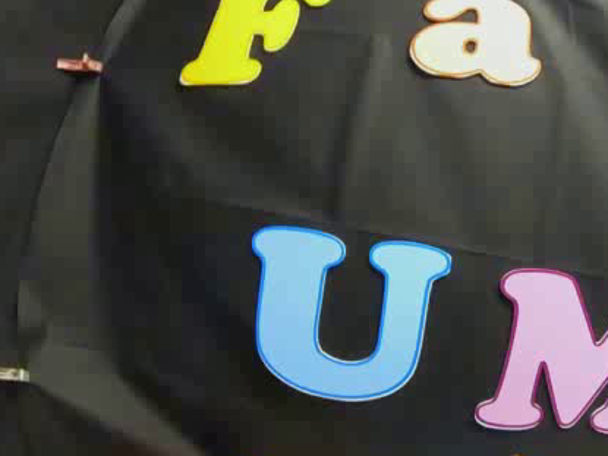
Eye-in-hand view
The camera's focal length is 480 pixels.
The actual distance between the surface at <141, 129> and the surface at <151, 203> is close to 7.1 inches.
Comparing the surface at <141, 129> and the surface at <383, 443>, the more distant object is the surface at <141, 129>.
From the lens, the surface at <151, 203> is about 34.5 inches away.
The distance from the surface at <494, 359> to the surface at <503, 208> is 10.8 inches.
